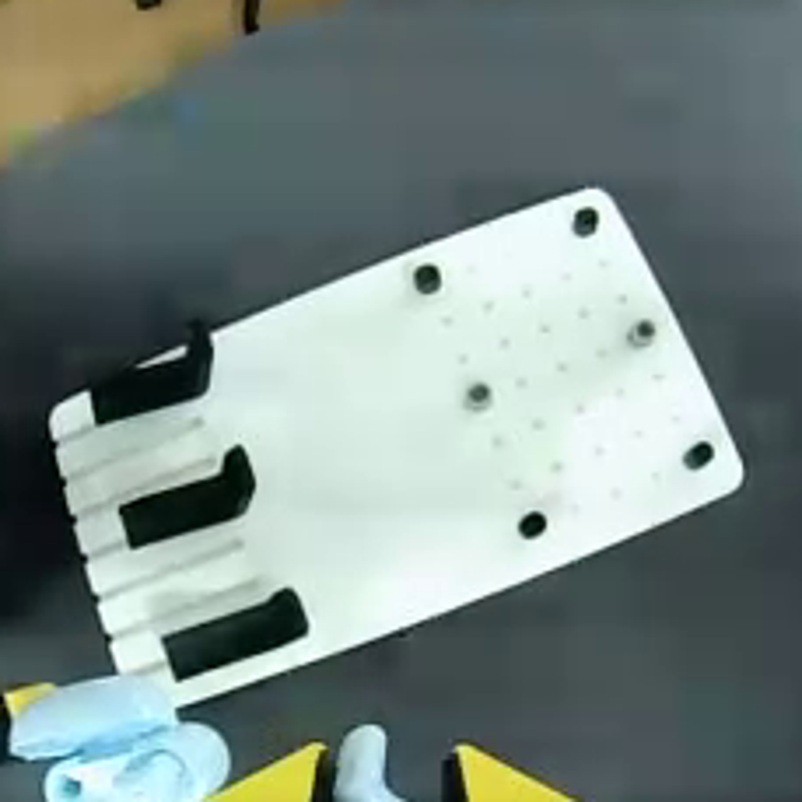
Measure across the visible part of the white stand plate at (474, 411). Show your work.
True size: about 15.7 cm
Opposite edges: (317, 292), (447, 610)
Size in the image = sqrt((447 - 317)^2 + (610 - 292)^2) = 344 px
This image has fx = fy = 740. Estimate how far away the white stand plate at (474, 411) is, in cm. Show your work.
Depth = focal length * true size / size in the image = 740 * 15.7 / 344 = 33.8 cm
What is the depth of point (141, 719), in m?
0.169
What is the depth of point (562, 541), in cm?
31.2
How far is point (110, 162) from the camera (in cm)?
37.1
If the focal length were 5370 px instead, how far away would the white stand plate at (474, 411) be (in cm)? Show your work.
Depth = focal length * true size / size in the image = 5370 * 15.7 / 344 = 245.1 cm
